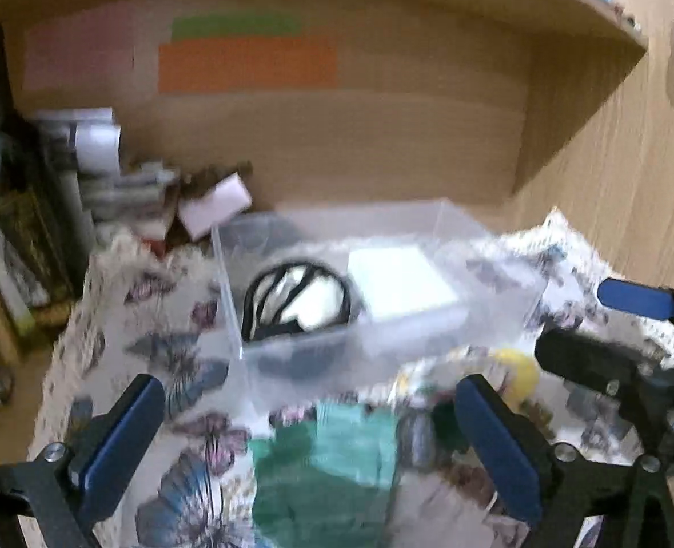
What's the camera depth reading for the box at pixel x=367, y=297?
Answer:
About 31.2 cm from the camera.
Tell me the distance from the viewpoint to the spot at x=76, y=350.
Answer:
22.2 cm from the camera.
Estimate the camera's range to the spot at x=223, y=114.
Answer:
Approximately 35.5 cm.
